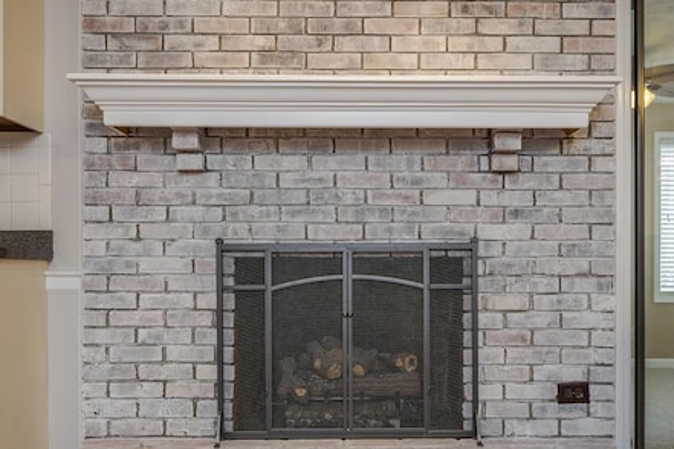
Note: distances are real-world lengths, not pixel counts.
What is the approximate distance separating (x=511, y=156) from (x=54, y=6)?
175cm

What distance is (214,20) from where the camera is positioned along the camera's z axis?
273 cm

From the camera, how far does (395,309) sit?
2.61 m

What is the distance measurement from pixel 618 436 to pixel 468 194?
106 centimetres

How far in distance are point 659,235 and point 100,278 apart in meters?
2.09

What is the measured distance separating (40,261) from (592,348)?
202 cm

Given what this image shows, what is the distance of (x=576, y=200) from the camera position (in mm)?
2683

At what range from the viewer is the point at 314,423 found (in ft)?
8.54

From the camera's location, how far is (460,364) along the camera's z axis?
2636 millimetres

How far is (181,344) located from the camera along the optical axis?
8.80 ft

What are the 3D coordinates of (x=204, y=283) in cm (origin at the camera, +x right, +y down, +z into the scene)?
(-48, 21, 269)

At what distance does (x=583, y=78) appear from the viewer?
95.3 inches

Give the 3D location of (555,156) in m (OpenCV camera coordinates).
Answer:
(0.80, -0.25, 2.69)

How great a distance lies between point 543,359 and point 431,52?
118cm

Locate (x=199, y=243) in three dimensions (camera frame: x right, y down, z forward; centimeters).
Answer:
(-49, 7, 269)

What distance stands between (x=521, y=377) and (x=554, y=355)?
0.14m

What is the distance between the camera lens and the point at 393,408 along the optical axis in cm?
261

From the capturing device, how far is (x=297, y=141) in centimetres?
270
